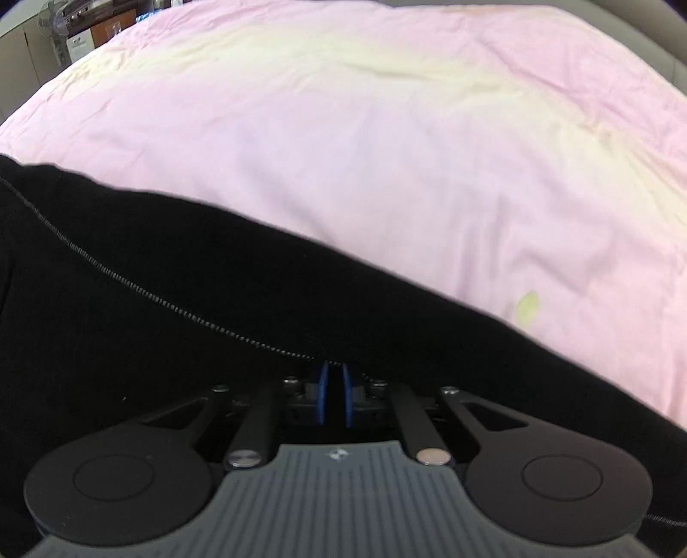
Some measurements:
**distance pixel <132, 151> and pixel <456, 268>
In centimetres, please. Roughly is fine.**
Just about 28 cm.

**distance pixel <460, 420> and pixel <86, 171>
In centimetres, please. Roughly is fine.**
Just about 33 cm.

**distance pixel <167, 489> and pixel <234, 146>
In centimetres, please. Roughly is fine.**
Just about 23 cm.

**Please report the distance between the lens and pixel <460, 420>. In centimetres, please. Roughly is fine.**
Approximately 7 cm.

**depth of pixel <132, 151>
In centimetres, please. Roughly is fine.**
23 cm or so.

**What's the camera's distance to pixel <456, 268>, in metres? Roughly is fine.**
Approximately 0.16 m.

